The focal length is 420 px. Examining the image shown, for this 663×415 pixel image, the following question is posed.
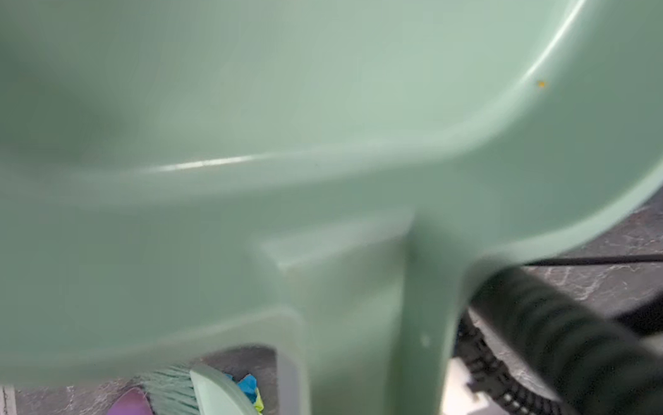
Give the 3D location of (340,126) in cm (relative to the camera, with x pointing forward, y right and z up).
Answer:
(7.3, 0.1, 1.2)

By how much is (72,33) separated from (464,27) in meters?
0.06

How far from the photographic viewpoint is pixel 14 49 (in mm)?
53

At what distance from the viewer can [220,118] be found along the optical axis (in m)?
0.07

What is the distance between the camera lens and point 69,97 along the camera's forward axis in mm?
57

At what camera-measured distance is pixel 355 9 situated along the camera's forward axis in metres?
0.07

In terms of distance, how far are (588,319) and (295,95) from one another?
5.1 cm

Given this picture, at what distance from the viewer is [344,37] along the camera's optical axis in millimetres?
68

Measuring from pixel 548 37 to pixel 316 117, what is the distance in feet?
0.15

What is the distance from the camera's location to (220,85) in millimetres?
64

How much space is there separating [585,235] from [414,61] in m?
0.04

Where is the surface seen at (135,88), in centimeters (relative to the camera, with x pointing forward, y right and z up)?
(6.0, -2.8, 1.6)

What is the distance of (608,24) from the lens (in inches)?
3.20

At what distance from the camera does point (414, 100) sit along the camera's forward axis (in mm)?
77

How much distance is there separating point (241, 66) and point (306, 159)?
0.056ft

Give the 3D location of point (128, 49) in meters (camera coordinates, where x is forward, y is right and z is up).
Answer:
(0.058, -0.028, 0.020)

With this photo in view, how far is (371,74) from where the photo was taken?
73mm
